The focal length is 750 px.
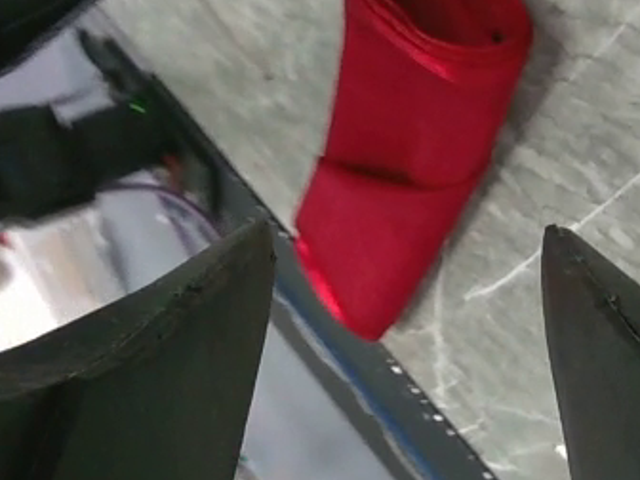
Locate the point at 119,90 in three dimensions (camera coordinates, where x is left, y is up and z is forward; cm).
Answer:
(17.2, 13.0, 66.7)

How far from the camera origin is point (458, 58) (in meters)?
0.230

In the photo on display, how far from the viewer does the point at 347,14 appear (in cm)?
29.9

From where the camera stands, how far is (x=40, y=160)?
56.8 cm

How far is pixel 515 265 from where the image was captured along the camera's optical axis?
309mm

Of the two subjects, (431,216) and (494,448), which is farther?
(494,448)

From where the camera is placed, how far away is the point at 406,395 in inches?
18.12

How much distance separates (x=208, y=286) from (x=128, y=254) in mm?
931

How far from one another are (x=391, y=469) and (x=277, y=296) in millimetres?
147

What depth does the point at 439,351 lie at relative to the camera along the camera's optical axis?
401 mm

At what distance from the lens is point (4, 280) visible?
2.799 metres

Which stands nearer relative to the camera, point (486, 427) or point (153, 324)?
point (153, 324)

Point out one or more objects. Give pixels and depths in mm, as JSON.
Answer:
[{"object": "napkin", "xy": [412, 107], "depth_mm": 293}]

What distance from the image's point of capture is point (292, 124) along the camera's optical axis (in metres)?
0.433

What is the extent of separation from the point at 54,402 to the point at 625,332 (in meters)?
0.062

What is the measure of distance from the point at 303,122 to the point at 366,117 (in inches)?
3.89

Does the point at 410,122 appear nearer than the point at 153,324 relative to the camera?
No

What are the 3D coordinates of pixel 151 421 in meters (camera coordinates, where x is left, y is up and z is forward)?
(0.019, -0.021, 0.094)
